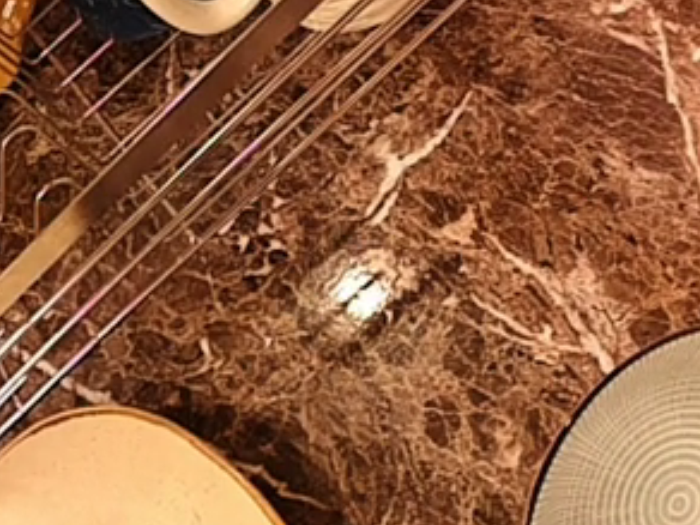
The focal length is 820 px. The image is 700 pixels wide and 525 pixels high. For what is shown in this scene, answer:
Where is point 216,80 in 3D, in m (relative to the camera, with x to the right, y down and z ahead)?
(-0.040, -0.057, 0.248)

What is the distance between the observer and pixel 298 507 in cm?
30.9

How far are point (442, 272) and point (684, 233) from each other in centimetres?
9.6

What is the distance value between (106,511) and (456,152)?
20.8cm

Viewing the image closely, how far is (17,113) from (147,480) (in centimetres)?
23.8

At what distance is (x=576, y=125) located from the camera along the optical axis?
0.32 meters

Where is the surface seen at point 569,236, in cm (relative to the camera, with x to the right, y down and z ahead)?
(8.4, -1.0, 30.9)

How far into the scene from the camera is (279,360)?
332 mm

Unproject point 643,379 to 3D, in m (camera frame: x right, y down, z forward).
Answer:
(0.075, 0.028, 0.198)

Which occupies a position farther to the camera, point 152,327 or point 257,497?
point 152,327

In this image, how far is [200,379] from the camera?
341 millimetres

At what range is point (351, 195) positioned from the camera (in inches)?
13.63

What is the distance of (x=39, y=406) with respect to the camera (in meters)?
0.36

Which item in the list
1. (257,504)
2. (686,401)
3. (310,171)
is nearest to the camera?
(686,401)

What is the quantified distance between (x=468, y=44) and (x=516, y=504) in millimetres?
191

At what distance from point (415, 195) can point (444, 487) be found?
0.12 meters

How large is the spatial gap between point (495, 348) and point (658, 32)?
149 millimetres

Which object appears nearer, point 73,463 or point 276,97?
point 73,463

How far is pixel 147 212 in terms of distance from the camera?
379 millimetres

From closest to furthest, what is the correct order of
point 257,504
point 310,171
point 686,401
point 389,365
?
1. point 686,401
2. point 257,504
3. point 389,365
4. point 310,171

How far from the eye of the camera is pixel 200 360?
344mm

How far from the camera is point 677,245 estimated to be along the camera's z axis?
29.3cm

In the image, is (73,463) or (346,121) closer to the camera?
(73,463)
